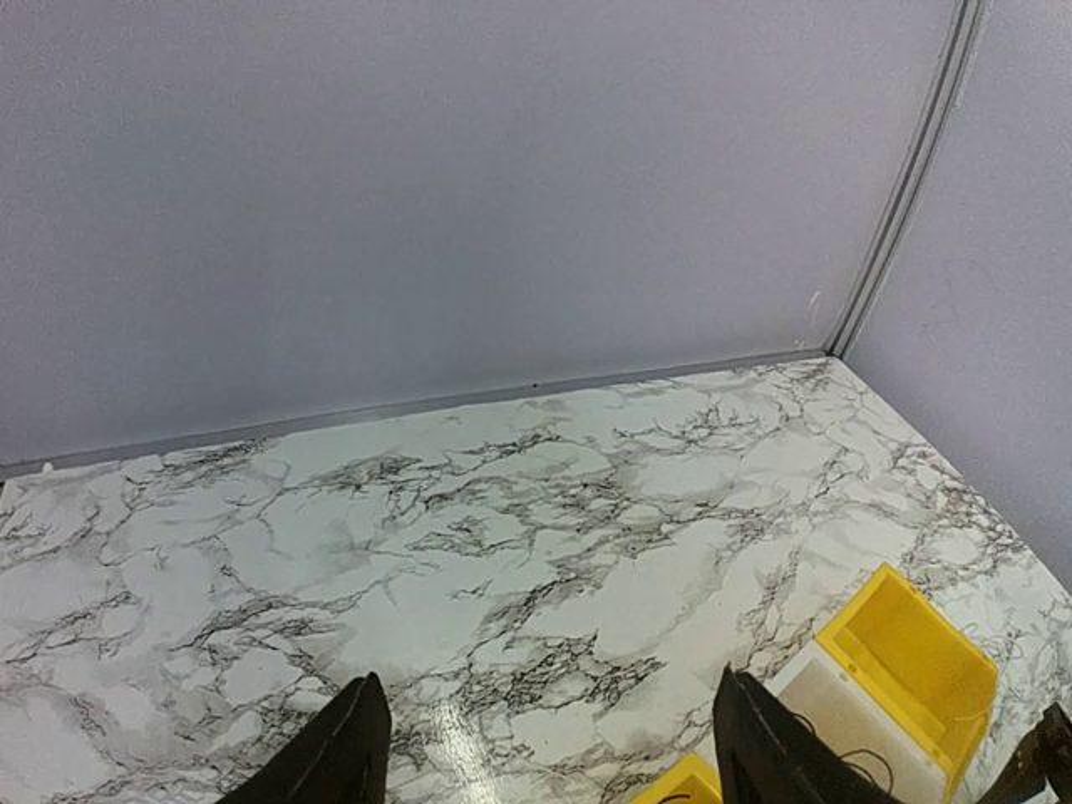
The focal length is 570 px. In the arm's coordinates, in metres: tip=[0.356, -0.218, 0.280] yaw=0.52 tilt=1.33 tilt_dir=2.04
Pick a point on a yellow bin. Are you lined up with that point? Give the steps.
Yellow bin: at (917, 665)
Where the gripper would land if it went straight down: below the image
Offset right in the image ≈ 0.352 m
Offset up in the image ≈ 0.115 m
Image right, in the arm's axes = (cos(yaw), sin(yaw)) = (cos(0.52), sin(0.52)) = (0.868, 0.497)
Image up, in the arm's axes = (-sin(yaw), cos(yaw)) = (-0.497, 0.868)
Move = offset right * image right + offset up * image up = 0.352 * (0.868, 0.497) + 0.115 * (-0.497, 0.868) = (0.248, 0.275) m
New position = tip + move = (0.356, -0.218) + (0.248, 0.275) = (0.604, 0.057) m
Length of the move = sqrt(0.248^2 + 0.275^2) = 0.370 m
Lined up (within 0.02 m)? 0.370 >= 0.02, so no
